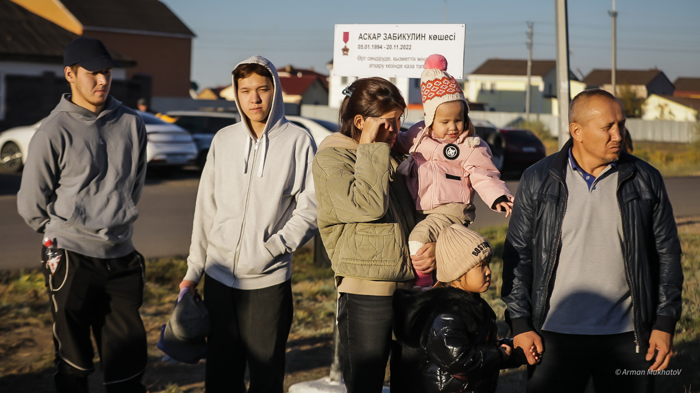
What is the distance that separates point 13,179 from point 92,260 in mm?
12196

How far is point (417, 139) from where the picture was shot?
314 cm

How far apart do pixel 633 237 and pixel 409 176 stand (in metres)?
0.98

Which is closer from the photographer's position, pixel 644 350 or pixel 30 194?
pixel 644 350

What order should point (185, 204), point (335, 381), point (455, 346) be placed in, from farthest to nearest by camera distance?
point (185, 204) > point (335, 381) > point (455, 346)

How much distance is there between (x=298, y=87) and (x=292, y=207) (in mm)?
71297

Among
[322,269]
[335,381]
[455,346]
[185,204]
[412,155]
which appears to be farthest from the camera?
[185,204]

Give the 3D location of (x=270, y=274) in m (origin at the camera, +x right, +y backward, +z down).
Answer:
(-0.39, -3.39, 0.39)

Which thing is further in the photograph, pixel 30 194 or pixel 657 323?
pixel 30 194

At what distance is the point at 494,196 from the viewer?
2988mm

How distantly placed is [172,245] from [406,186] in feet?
19.6

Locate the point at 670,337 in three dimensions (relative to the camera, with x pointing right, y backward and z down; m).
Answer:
(1.33, -2.83, 0.59)

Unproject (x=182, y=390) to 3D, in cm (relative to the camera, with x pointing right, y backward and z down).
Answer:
(-113, -458, 131)

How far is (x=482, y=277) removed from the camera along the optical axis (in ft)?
9.14

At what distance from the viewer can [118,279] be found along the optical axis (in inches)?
146

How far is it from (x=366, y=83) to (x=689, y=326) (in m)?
4.20

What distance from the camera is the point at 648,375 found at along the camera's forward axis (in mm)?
2869

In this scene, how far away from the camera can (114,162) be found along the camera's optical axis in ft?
12.3

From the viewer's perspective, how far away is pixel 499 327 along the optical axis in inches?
231

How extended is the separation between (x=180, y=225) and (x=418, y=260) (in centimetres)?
749

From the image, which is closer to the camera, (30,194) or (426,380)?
(426,380)

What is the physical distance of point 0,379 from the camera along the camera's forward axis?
4.62 metres

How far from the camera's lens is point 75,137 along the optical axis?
3621mm
